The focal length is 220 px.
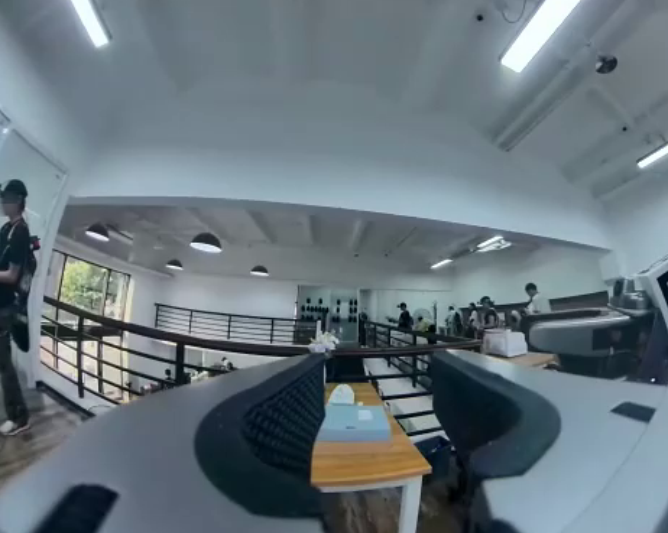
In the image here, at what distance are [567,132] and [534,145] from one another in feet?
1.78

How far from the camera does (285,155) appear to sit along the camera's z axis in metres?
1.91

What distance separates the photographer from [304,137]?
196.1 centimetres

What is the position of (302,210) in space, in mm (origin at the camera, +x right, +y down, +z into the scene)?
(-282, -493, 1907)

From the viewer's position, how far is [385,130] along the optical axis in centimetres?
203.4

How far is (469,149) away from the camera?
81.03 inches

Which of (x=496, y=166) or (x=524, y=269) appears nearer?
(x=496, y=166)

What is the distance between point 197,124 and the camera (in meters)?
1.97

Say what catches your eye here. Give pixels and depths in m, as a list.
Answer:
- blue box (354, 422): 0.817 m

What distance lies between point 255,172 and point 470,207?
2.12 m

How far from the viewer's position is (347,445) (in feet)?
2.38

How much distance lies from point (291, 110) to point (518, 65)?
211.5 cm

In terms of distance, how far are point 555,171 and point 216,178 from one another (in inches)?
178.76

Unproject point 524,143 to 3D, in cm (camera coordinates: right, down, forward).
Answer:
(259.4, -172.1, 204.6)

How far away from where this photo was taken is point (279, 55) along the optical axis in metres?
1.78

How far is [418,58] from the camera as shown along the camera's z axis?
1565 mm

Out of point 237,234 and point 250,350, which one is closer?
point 250,350
